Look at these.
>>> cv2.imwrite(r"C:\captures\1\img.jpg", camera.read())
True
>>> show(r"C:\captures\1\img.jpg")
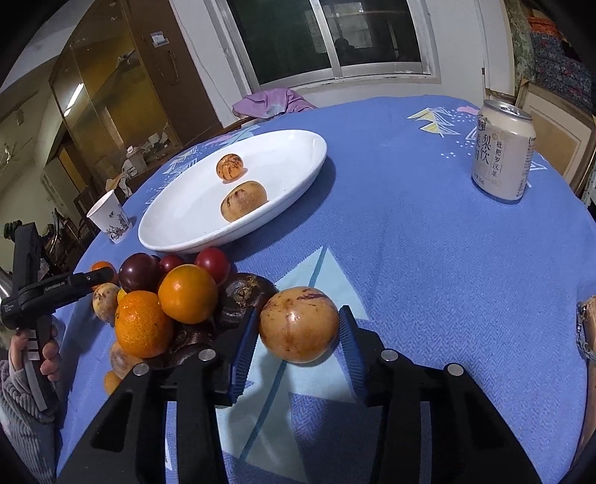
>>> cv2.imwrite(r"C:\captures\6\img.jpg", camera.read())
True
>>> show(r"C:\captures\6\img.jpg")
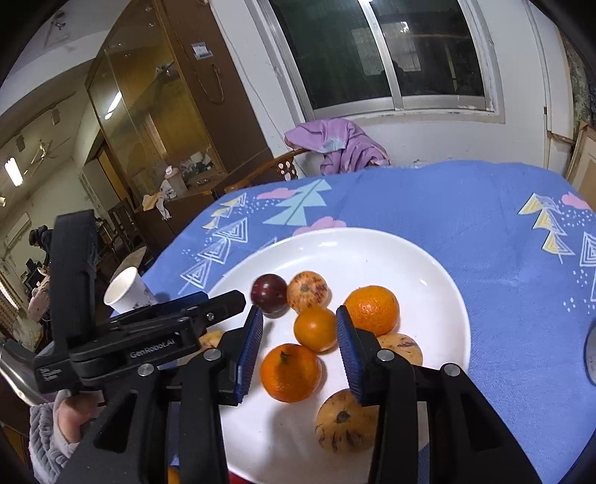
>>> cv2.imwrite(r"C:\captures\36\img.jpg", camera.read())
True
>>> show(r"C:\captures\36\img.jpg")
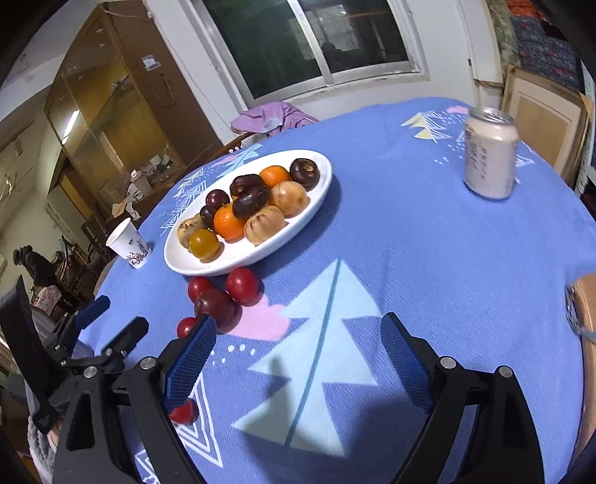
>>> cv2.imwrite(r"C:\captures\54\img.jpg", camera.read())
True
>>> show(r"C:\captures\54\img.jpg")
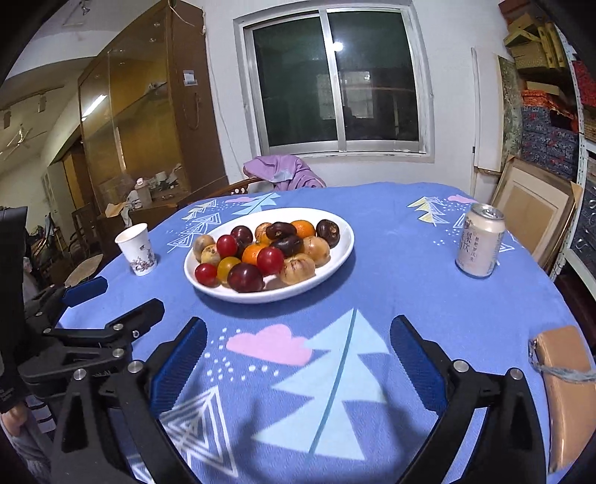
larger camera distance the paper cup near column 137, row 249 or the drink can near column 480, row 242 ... The paper cup.
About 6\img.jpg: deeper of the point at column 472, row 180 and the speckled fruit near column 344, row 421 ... The point at column 472, row 180.
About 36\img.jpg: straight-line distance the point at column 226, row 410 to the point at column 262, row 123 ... 46.0 in.
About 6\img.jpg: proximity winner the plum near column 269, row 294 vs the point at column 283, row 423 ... The point at column 283, row 423.
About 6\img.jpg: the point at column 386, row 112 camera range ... 39.7 in.
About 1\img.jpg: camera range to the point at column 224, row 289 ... 6.0 in.
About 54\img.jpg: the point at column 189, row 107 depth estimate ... 40.1 in.
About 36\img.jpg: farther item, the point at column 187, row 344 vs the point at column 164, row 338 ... The point at column 164, row 338.
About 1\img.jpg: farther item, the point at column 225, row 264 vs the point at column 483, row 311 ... The point at column 225, row 264.
